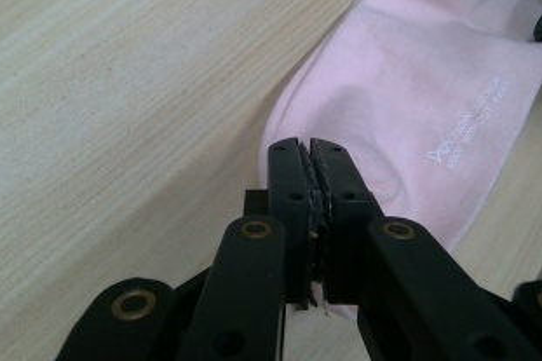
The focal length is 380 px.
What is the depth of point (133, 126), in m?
0.130
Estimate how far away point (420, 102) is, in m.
0.138
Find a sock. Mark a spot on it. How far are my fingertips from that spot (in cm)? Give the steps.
Where the fingertips would meet: at (304, 177), depth ≈ 11.4 cm
Sock: at (426, 74), depth ≈ 14.2 cm
Ahead = object depth - fingertip depth = 14.2 - 11.4 = 2.8 cm
Right of the fingertips ≈ 4.8 cm
Down from the fingertips ≈ -3.7 cm
Straight-line distance = √(ahead² + right² + down²) = √(2.8² + 4.8² + (-3.7)²) = 6.7 cm
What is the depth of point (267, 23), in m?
0.153
